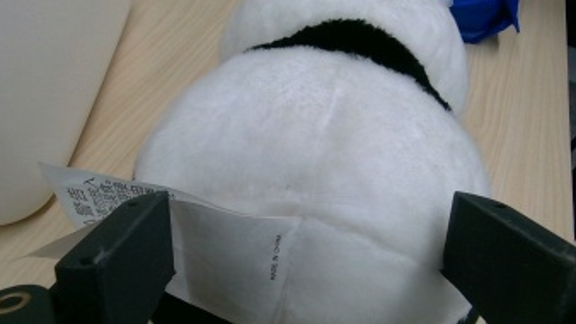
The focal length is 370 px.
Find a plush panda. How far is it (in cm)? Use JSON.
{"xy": [314, 133], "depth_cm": 11.2}
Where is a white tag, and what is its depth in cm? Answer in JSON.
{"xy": [232, 244], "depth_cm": 9.2}
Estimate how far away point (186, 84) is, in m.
0.29
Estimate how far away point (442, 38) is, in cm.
17.0
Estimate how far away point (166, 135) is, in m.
0.11
